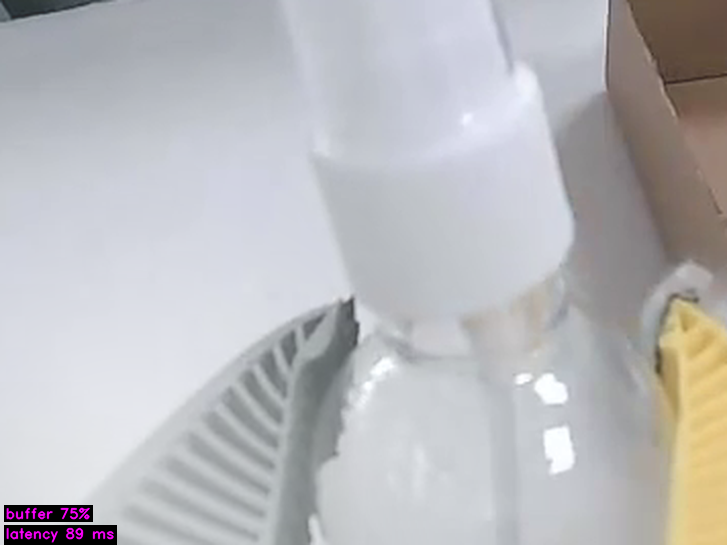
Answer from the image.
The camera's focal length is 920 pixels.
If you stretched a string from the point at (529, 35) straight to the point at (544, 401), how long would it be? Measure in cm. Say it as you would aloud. Twenty-nine centimetres.
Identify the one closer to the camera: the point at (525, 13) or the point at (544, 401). The point at (544, 401).
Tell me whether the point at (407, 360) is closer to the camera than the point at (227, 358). Yep.
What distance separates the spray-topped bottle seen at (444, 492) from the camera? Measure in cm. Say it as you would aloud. Ten centimetres.
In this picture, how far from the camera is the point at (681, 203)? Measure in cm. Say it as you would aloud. Twenty-six centimetres.
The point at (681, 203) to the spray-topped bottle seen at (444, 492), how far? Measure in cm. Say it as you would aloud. Eighteen centimetres.
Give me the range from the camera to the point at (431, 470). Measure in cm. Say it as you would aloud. Ten centimetres.
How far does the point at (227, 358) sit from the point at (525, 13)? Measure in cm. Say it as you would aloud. Twenty centimetres.
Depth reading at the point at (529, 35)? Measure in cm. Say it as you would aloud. Thirty-seven centimetres.
